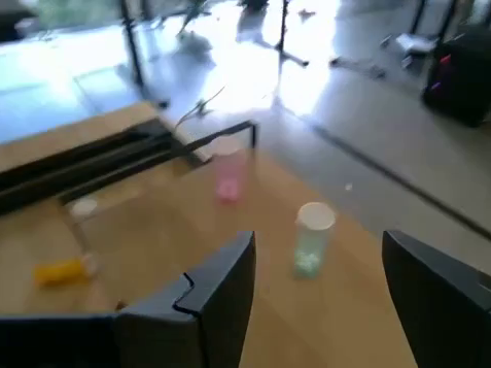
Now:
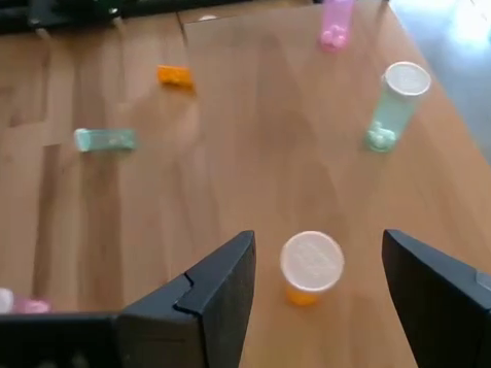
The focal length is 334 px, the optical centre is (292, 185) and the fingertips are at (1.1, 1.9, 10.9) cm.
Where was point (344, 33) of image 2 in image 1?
[235, 185]
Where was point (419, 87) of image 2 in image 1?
[328, 220]
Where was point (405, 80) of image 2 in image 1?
[316, 218]
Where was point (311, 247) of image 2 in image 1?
out of view
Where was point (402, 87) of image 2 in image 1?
[316, 224]
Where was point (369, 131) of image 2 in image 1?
[297, 263]
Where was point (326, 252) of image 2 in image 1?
out of view
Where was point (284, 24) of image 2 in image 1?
[179, 192]
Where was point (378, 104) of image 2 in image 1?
[298, 241]
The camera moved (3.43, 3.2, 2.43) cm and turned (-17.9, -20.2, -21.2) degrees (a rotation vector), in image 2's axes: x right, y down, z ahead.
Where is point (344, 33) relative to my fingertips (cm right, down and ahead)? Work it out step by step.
Same point in image 1: (235, 185)
Lens distortion: small
Corrected for the turn = (235, 185) rotated by (17.9, 20.2, 21.2) degrees = (377, 79)
Disparity in y = 79 - 33 = 46 px
Pixels from centre = 79 - 185 = -106 px
Depth = (focal length · move down - pixels from centre · move ahead) / disparity = (334 · 3.2 - (-106) · 2.43) / 46 = (1068.8 - (-257.58)) / 46 = 1326.38 / 46 = 28.8 cm
Right of the camera = (x - centre x) · depth / focal length = (344 - 292) · 28.8 / 334 = 4.5 cm
Down from the camera = (y - centre y) · depth / focal length = (33 - 185) · 28.8 / 334 = -13.1 cm
Offset = (right, down, depth) - fingertips = (4.5, -13.1, 28.8) - (1.1, 1.9, 10.9) = (3.4, -15.0, 17.9) cm
Between the fingers? no
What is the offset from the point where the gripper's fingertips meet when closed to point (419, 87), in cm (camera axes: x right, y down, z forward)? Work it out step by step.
Same point in image 1: (328, 220)
Lens distortion: small
Corrected for the turn = (328, 220) rotated by (17.9, 20.2, 21.2) degrees = (459, 150)
Disparity in y = 150 - 87 = 63 px
Pixels from centre = 150 - 185 = -35 px
Depth = (focal length · move down - pixels from centre · move ahead) / disparity = (334 · 3.2 - (-35) · 2.43) / 63 = (1068.8 - (-85.05)) / 63 = 1153.85 / 63 = 18.3 cm
Right of the camera = (x - centre x) · depth / focal length = (419 - 292) · 18.3 / 334 = 7.0 cm
Down from the camera = (y - centre y) · depth / focal length = (87 - 185) · 18.3 / 334 = -5.4 cm
Offset = (right, down, depth) - fingertips = (7.0, -5.4, 18.3) - (1.1, 1.9, 10.9) = (5.9, -7.3, 7.4) cm
Between the fingers? no
